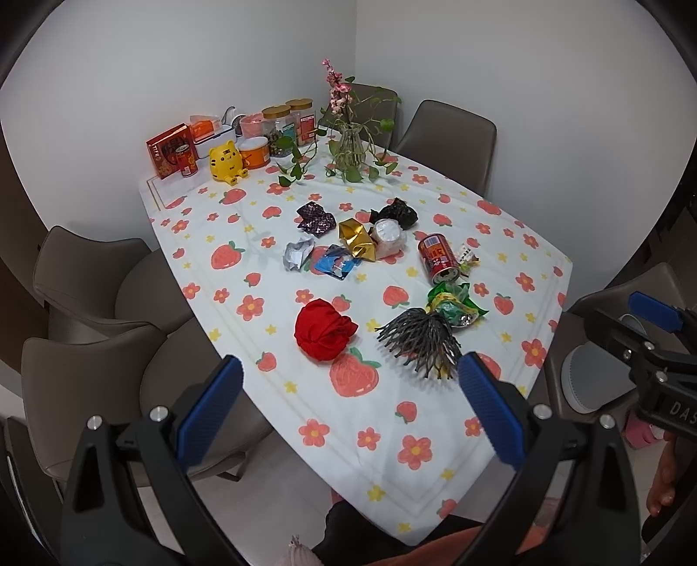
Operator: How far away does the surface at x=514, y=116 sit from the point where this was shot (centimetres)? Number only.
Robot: 82.6
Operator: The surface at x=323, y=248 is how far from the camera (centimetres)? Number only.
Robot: 57.4
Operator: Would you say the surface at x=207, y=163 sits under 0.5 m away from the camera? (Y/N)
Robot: N
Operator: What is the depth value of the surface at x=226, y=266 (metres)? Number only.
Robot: 0.540
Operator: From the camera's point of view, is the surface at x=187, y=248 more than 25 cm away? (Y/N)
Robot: Y
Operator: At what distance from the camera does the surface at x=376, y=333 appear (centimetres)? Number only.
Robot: 45.7
